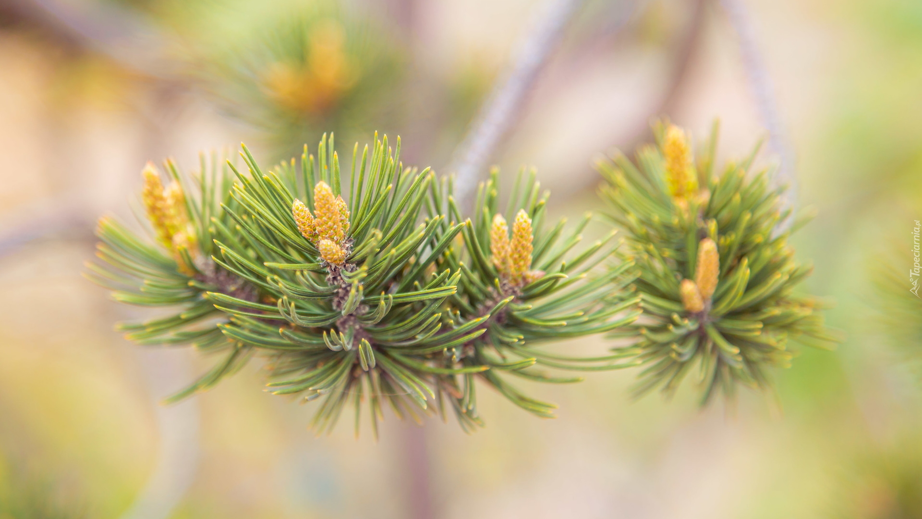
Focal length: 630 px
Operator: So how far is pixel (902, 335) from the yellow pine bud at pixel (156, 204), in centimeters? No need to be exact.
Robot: about 31 cm
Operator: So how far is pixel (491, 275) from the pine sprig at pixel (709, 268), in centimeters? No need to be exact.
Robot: about 7 cm
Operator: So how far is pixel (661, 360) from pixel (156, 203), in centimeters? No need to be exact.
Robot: about 18 cm
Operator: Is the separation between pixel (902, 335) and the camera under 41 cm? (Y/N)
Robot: Y
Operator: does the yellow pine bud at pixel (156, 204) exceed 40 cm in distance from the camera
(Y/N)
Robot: N
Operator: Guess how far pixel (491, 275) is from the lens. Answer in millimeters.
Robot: about 193 mm
